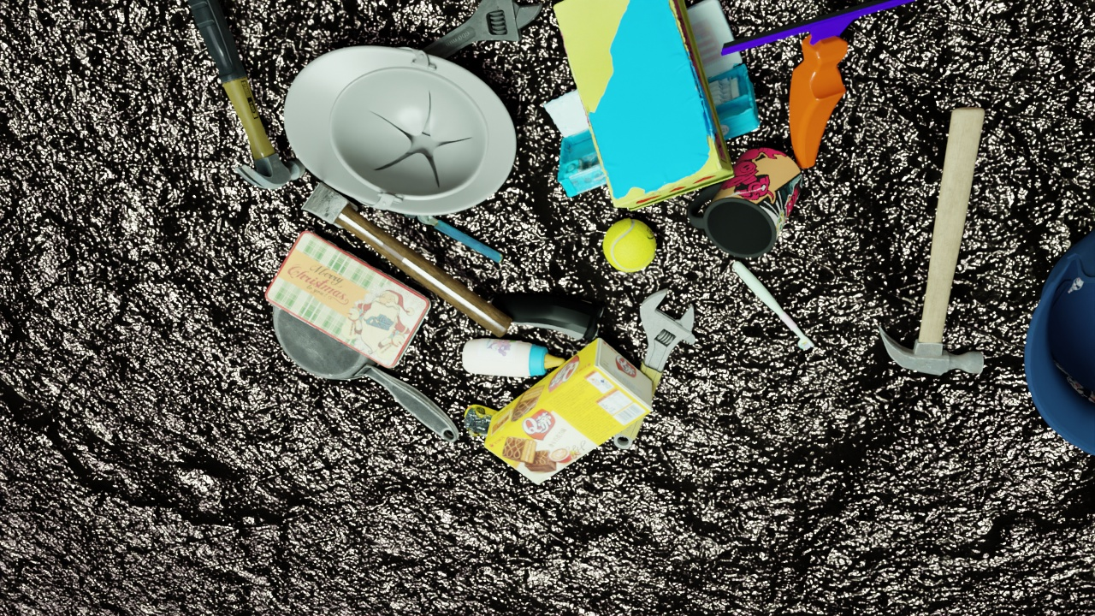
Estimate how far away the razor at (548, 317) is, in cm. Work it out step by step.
Opposite edges: (493, 298), (597, 325)
Actual span across the line of sight ≈ 14.6 cm
Span in pixels = √((597 − 493)² + (325 − 298)²) = 107 px
Focal length ≈ 780 px
Distance from the camera = focal length × actual span / span in pixels = 780 × 14.6 / 107 = 106.4 cm
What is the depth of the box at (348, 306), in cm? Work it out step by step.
Opposite edges: (282, 263), (413, 338)
Actual span across the line of sight ≈ 21.0 cm
Span in pixels = √((413 − 282)² + (338 − 263)²) = 151 px
Distance from the camera = focal length × actual span / span in pixels = 780 × 21.0 / 151 = 108.5 cm
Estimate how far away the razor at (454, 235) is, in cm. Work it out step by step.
Opposite edges: (419, 216), (502, 259)
Actual span across the line of sight ≈ 12.5 cm
Span in pixels = √((502 − 419)² + (259 − 216)²) = 93 px
Distance from the camera = focal length × actual span / span in pixels = 780 × 12.5 / 93 = 104.8 cm
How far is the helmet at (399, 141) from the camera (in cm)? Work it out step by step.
Opposite edges: (285, 131), (515, 131)
Actual span across the line of sight ≈ 27.6 cm
Span in pixels = 515 − 285 = 230 px
Distance from the camera = focal length × actual span / span in pixels = 780 × 27.6 / 230 = 93.6 cm
